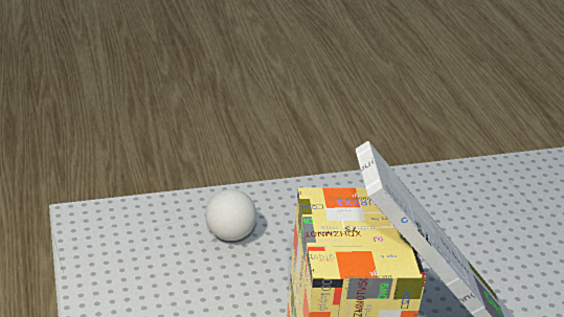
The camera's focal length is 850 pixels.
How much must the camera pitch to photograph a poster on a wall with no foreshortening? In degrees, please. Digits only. 34
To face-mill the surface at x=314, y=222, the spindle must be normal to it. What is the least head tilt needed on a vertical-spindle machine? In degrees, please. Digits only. 0
